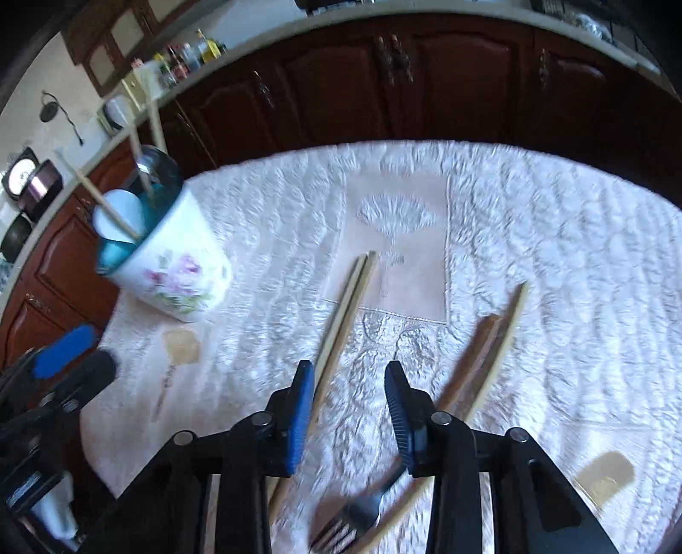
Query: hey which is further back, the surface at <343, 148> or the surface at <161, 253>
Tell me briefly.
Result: It would be the surface at <343, 148>.
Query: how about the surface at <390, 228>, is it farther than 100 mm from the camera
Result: yes
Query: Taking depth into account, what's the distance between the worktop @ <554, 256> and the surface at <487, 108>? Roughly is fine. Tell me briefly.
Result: The distance is about 664 mm.
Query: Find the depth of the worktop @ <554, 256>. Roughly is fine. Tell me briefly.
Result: I'd say 156 mm.
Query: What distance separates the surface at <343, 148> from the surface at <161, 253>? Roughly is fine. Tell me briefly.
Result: Roughly 189 mm.
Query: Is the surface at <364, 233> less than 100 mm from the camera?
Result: no
